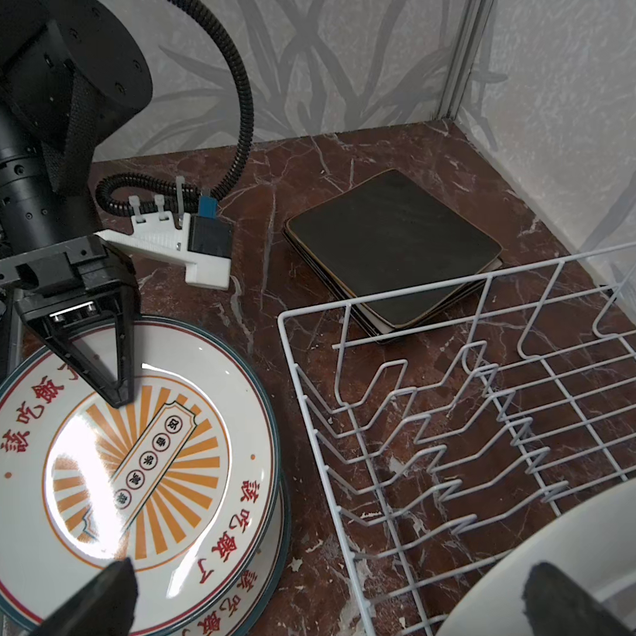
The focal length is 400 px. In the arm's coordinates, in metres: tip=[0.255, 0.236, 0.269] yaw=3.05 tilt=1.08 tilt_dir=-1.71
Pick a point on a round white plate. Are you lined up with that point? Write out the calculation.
Round white plate: at (622, 542)
Where the gripper would land, going straight down: (294, 628)
Gap right in the image: about 0.155 m
Gap up in the image: about 0.026 m
Image right, in the arm's axes = (cos(yaw), sin(yaw)) = (cos(3.05), sin(3.05)) = (-0.996, 0.091)
Image up, in the arm's axes = (-sin(yaw), cos(yaw)) = (-0.091, -0.996)
Move = gap right * image right + gap up * image up = 0.155 * (-0.996, 0.091) + 0.026 * (-0.091, -0.996) = (-0.157, -0.012) m
New position = tip + move = (0.255, 0.236) + (-0.157, -0.012) = (0.098, 0.224) m
Length of the move = sqrt((-0.157)^2 + (-0.012)^2) = 0.157 m
Lined up (within 0.02 m)? 0.157 >= 0.02, so no
